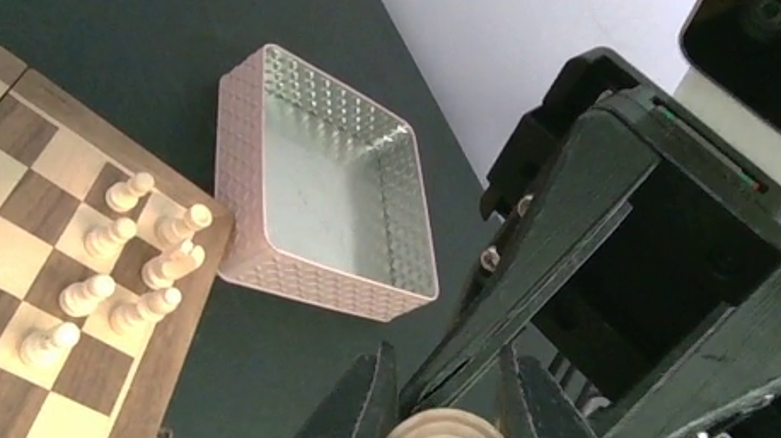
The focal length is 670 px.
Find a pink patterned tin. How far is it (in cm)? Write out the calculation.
Pixel: (331, 179)
Opposite edges: (316, 69), (331, 309)
Size in pixels = sqrt((331 - 316)**2 + (309 - 69)**2) = 240 px
Real size ~ 18.6 cm
Distance from the camera = focal length * real size / size in pixels = 670 * 18.6 / 240 = 51.9 cm
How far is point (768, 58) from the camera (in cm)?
12.3
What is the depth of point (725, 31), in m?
0.127
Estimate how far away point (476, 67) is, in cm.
81.0
